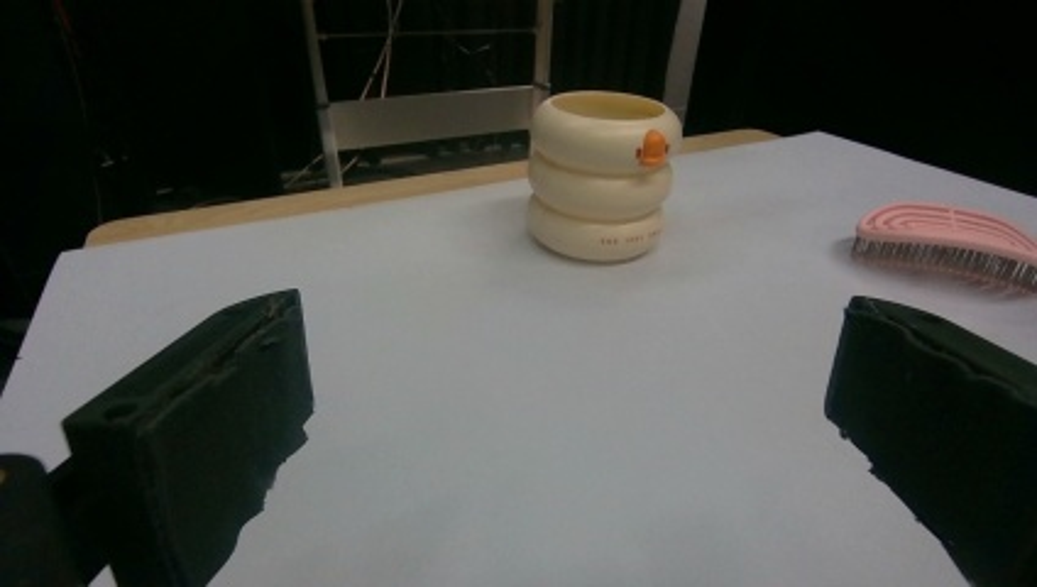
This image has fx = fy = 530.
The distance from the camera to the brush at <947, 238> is 362 millimeters.
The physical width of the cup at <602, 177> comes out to 96 millimeters.
